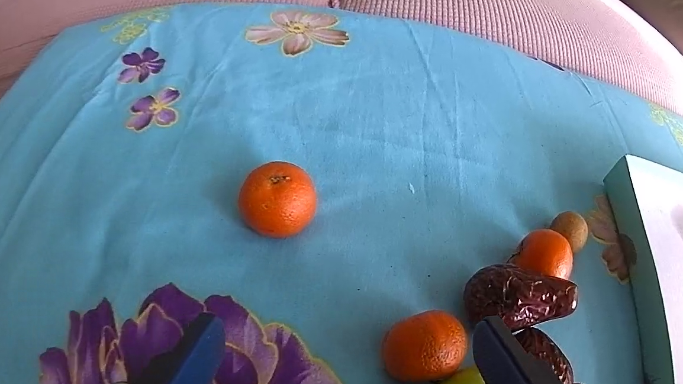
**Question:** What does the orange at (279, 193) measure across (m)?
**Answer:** 0.038m

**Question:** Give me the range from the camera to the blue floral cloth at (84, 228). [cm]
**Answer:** 16.9cm

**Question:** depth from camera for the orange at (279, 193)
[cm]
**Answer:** 16.9cm

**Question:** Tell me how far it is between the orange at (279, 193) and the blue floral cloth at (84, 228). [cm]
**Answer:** 11.9cm

